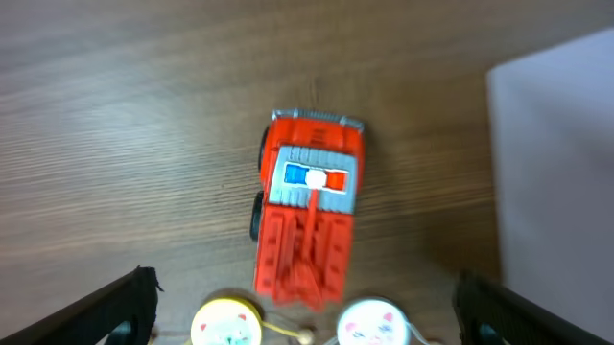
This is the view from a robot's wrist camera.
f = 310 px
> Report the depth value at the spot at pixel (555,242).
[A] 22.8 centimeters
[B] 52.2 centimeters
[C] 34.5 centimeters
[A]
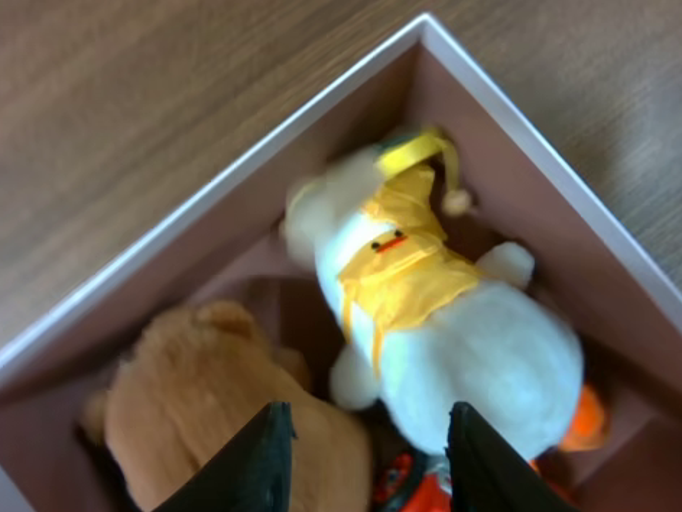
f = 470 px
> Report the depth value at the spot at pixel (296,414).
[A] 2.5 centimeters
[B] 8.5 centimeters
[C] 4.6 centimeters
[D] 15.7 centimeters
[D]
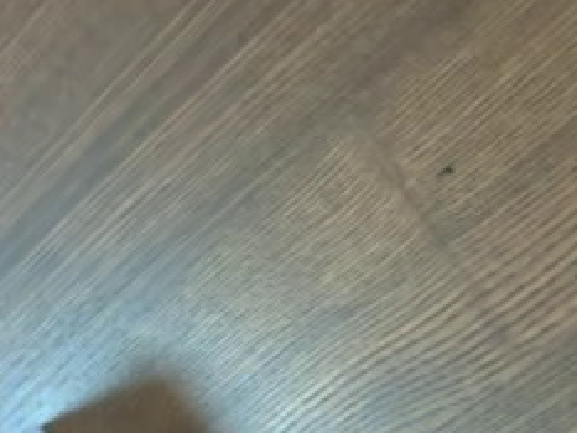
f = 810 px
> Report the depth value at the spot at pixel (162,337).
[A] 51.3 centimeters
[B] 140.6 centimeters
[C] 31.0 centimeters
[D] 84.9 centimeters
[C]
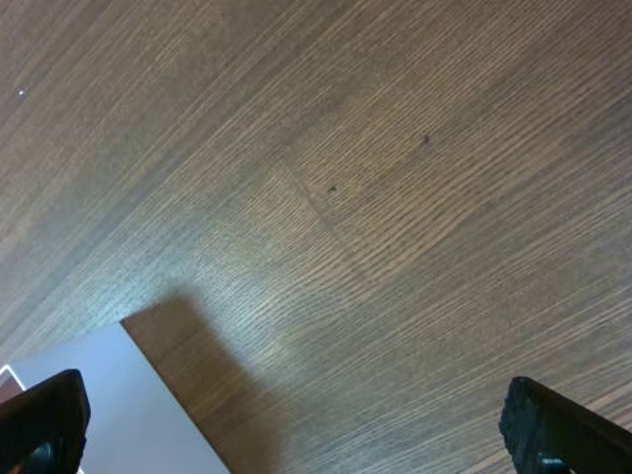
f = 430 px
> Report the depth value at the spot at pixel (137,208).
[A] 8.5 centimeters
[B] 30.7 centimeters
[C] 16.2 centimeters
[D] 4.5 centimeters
[B]
